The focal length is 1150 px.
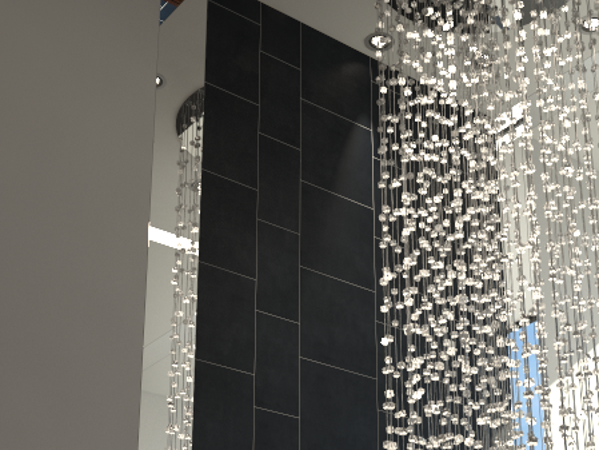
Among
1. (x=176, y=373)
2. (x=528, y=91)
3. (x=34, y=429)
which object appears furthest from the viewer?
(x=528, y=91)

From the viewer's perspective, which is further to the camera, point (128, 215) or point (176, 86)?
point (176, 86)

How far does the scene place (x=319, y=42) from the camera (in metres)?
7.46

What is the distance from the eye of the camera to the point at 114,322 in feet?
18.7

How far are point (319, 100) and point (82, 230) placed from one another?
6.59 feet

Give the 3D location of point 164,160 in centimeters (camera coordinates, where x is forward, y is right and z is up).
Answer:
(632, -71, 32)

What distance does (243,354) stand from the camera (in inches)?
240

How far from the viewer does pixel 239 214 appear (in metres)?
6.49

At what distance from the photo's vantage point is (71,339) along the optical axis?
5532 millimetres

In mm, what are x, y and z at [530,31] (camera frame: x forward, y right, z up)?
(7461, 1448, 1182)

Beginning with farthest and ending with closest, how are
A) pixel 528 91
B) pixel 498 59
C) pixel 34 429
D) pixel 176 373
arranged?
1. pixel 528 91
2. pixel 498 59
3. pixel 176 373
4. pixel 34 429

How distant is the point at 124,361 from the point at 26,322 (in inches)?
20.3

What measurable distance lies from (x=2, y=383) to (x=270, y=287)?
1.71 meters

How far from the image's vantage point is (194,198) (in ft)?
20.8

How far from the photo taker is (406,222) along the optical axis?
6.03 meters

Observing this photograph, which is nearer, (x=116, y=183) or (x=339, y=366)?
(x=116, y=183)

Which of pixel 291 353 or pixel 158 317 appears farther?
pixel 291 353

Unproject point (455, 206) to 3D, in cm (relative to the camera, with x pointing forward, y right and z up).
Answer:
(593, 79, 9)

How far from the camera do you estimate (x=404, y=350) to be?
684cm

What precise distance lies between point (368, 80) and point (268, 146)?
1087 mm

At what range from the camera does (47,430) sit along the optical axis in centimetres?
525

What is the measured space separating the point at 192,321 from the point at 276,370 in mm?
549

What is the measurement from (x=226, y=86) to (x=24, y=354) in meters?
2.17
